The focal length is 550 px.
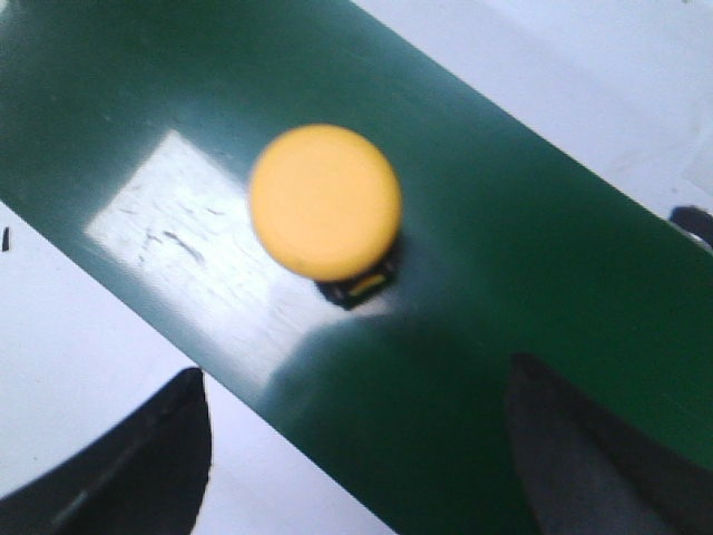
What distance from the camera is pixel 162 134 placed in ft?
0.698

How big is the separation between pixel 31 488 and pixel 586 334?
177 mm

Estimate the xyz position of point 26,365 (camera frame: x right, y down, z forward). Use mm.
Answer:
(-160, 54, 272)

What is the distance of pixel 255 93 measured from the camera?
21.4 cm

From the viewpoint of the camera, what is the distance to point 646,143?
0.908 feet

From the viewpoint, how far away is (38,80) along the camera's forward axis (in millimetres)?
218

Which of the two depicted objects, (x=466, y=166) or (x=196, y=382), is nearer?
(x=196, y=382)

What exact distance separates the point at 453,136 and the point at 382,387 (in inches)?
3.82

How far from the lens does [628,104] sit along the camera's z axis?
280 mm

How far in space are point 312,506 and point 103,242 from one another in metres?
0.154

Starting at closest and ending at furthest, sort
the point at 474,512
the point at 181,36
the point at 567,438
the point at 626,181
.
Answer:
the point at 567,438, the point at 474,512, the point at 181,36, the point at 626,181

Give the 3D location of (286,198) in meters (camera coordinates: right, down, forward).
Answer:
(-0.015, -0.013, 0.129)

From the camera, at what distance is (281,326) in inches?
7.93

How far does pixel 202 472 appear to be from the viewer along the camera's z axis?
0.107 meters

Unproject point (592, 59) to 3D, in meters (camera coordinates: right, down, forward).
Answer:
(0.123, -0.100, 0.284)

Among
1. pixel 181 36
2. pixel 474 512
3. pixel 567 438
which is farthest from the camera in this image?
pixel 181 36

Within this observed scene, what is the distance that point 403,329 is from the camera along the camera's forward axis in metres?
0.200

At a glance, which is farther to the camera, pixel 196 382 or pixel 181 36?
pixel 181 36

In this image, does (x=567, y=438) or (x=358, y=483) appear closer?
(x=567, y=438)

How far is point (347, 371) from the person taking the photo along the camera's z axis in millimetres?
199

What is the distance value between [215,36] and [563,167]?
14.3 cm

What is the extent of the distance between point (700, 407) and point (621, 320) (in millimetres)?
39

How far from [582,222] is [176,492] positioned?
0.166 m
